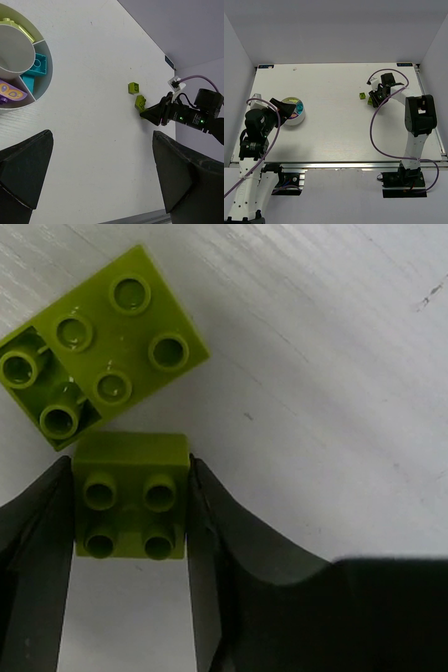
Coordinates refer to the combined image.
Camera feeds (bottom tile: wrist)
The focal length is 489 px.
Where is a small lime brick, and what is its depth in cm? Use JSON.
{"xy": [130, 482], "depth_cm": 13.0}
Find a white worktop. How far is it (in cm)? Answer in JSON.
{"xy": [352, 357], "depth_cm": 13.9}
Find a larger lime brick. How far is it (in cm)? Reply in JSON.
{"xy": [95, 357], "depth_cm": 11.8}
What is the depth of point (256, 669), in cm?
6.1
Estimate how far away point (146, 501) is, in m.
0.127
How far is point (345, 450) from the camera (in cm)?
15.1
